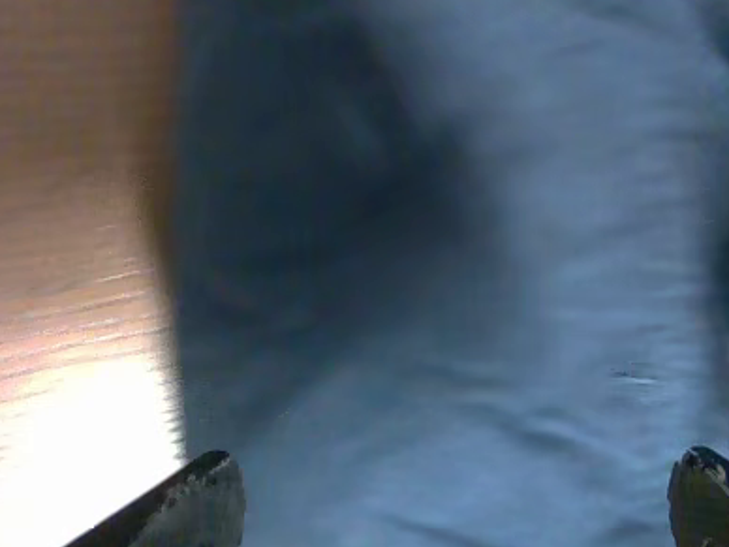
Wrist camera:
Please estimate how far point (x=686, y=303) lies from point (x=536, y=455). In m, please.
roughly 0.092 m

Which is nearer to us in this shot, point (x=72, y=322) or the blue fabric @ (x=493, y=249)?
point (x=72, y=322)

